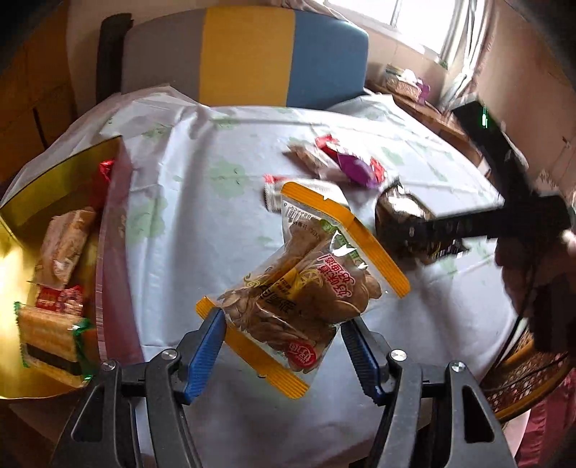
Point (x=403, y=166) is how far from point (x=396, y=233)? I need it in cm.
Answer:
From point (x=396, y=233) to point (x=403, y=166) it is 24.1 centimeters.
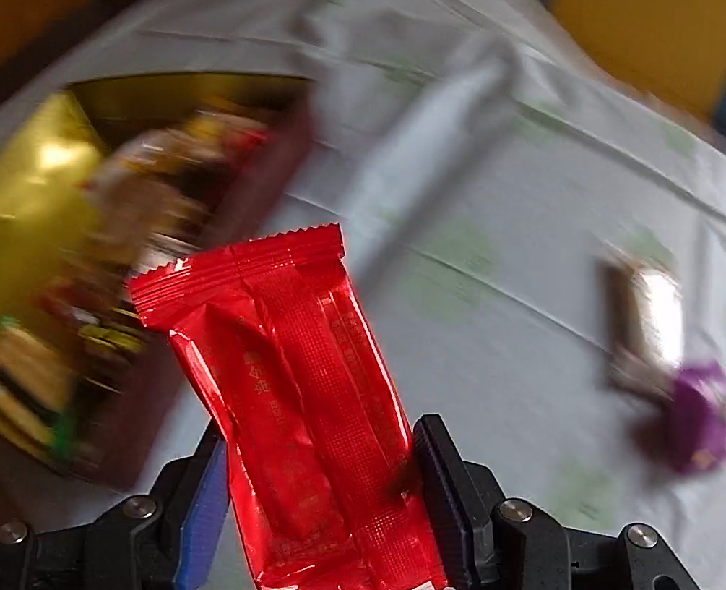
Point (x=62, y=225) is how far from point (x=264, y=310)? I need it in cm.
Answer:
From point (x=264, y=310) to point (x=62, y=225) it is 28.8 centimeters.
